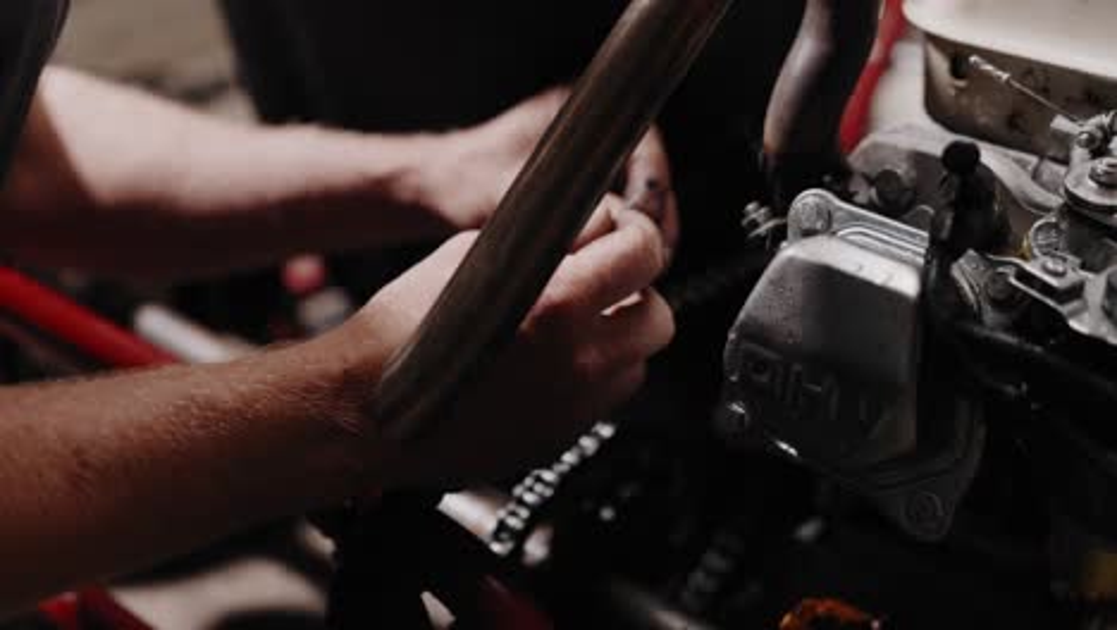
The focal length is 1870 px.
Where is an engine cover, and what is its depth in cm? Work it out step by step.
Position in the image: (850, 366)
Edges: (791, 211), (922, 538)
Size in pixels = sqrt((922 - 791)**2 + (538 - 211)**2) = 352 px
Real size ~ 12.0 cm
Depth = focal length * real size / size in pixels = 1870 * 12.0 / 352 = 63.8 cm
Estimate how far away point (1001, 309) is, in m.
0.624
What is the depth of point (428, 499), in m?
0.708
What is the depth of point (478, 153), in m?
0.869
